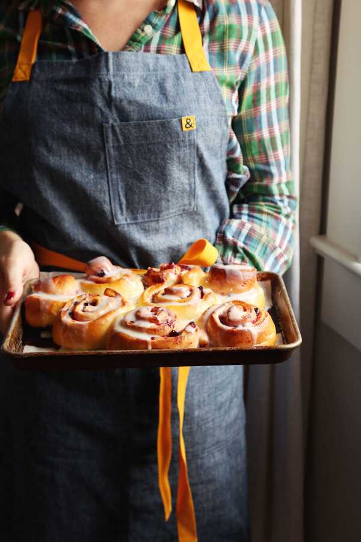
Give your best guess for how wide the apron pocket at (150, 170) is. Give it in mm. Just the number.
139
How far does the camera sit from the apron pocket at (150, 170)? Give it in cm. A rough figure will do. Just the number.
120
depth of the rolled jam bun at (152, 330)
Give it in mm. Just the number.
995
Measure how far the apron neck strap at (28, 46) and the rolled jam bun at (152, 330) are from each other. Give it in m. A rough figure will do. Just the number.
0.47
